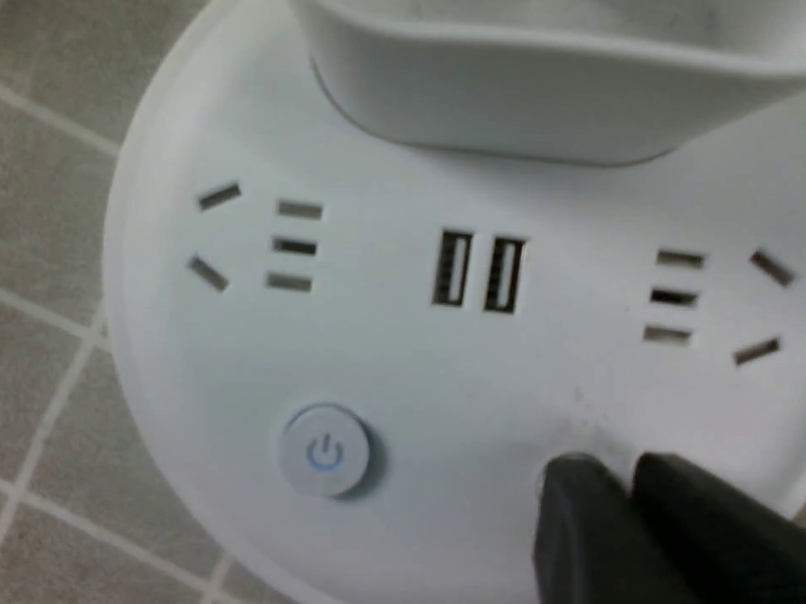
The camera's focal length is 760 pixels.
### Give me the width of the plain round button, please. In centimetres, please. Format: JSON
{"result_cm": 1.6}

